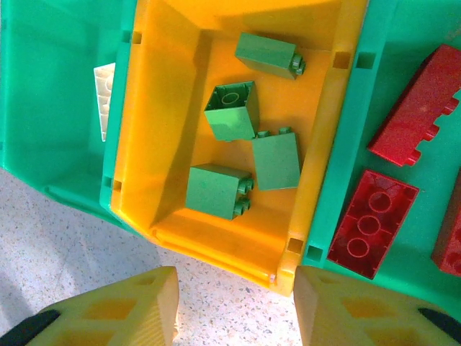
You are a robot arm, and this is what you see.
Operator: gap between jaw tips and the green brick @ [274, 151]?
Robot: 121 mm
Operator: What's the horizontal offset of the red lego @ [426, 99] from the tool tip in this view?
Robot: Right: 102 mm
Operator: Is the green lego @ [264, 54] further left than the gripper is?
Robot: No
Operator: What vertical offset, in the gripper frame, lies between the red lego @ [426, 99] and the gripper's approach axis?
Robot: Up: 43 mm
Operator: As viewed from the wrist camera, by how much is the green lego @ [264, 54] above or below the gripper's line?
Robot: Up: 62 mm
Operator: How far forward of the tool tip is the green lego @ [264, 54], along the tool axis?
Robot: 126 mm
Operator: What's the approach-axis offset to the red lego @ [426, 99] from the fingertips?
Robot: 84 mm
